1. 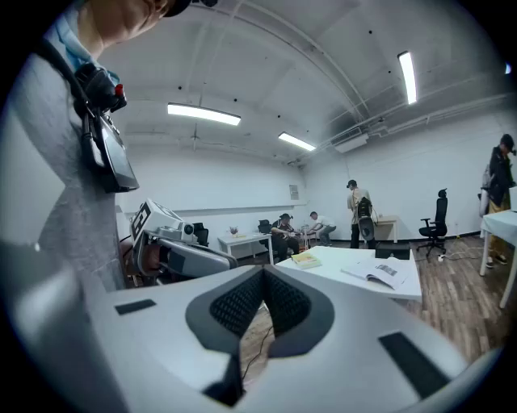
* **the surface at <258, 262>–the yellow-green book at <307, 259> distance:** 234 centimetres
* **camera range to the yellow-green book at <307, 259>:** 85 centimetres
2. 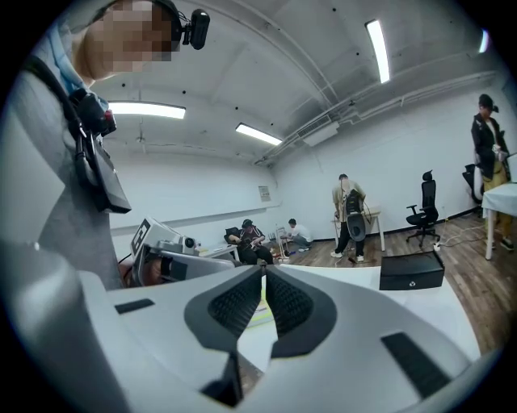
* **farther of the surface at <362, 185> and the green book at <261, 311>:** The surface at <362, 185>
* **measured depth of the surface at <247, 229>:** 240 centimetres
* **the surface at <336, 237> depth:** 230 centimetres
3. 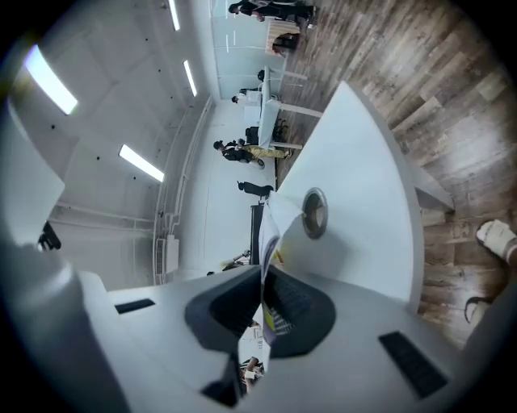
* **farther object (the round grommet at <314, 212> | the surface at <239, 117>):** The surface at <239, 117>
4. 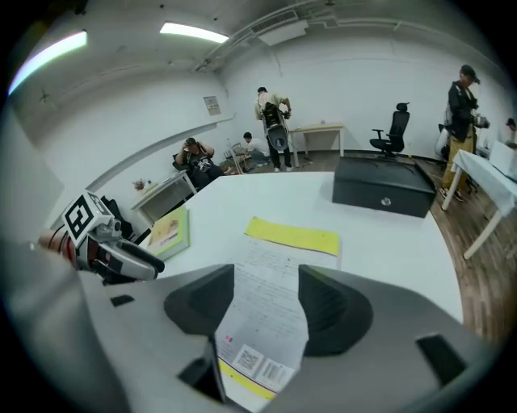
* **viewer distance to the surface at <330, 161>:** 227 centimetres
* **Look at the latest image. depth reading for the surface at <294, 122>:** 268 centimetres
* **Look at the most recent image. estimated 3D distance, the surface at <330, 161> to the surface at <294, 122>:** 141 centimetres
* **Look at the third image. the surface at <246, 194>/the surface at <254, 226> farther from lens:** The surface at <246, 194>
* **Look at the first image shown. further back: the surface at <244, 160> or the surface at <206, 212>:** The surface at <244, 160>
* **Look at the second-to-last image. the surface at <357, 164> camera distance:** 8 centimetres
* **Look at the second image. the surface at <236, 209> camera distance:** 331 centimetres
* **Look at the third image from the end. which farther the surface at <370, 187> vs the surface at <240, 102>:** The surface at <370, 187>
